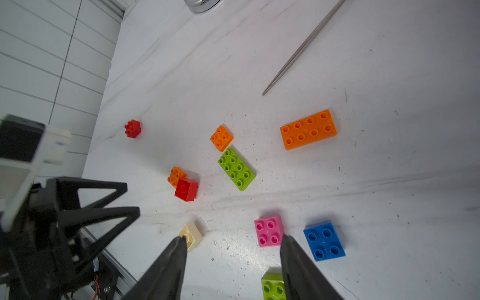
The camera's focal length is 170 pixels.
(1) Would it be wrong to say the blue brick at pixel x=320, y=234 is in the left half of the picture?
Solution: Yes.
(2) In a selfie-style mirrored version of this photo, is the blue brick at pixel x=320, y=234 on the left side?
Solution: Yes.
